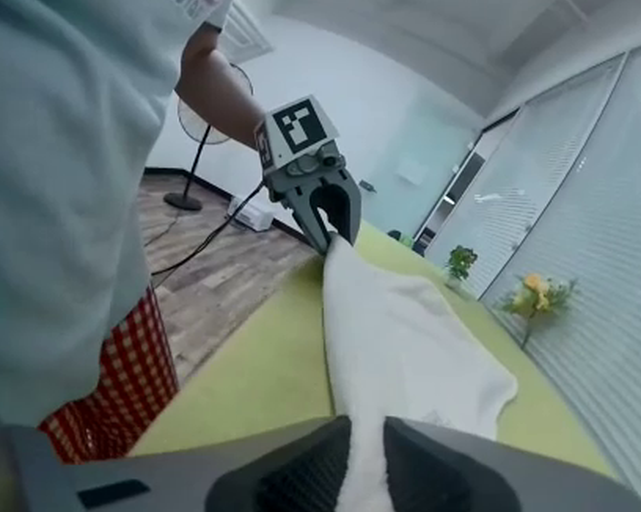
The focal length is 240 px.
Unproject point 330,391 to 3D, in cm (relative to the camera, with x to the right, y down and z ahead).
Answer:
(0.4, 8.4, 13.2)

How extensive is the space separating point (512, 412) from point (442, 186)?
277.8 cm

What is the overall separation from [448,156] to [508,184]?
1.575 meters

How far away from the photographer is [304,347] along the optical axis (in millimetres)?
159

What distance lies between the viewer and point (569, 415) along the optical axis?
22.8 cm

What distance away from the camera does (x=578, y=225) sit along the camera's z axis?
19.33 inches

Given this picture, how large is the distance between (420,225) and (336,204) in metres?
2.569

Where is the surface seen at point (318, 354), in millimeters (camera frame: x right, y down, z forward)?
(-3, 69, 158)

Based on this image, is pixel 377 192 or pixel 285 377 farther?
pixel 377 192

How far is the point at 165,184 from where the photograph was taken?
2.722 metres

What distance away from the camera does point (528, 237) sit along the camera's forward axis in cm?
70.6

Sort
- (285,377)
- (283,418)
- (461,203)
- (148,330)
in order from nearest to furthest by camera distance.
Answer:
(283,418) → (285,377) → (148,330) → (461,203)

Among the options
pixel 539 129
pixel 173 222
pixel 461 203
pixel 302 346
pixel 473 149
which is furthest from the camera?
pixel 473 149

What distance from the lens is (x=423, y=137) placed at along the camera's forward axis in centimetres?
245.4

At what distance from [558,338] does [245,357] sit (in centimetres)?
71.2

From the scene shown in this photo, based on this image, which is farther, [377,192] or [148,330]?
[377,192]

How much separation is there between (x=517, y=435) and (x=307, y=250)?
2794 millimetres

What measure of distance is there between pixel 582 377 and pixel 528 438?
37.2cm

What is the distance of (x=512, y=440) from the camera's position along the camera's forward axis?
13.7cm

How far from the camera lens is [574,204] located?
542 millimetres

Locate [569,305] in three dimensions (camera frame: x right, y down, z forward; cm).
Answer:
(64.3, 10.0, 40.4)

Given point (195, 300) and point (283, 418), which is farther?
point (195, 300)

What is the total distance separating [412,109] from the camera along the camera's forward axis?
242.4 cm
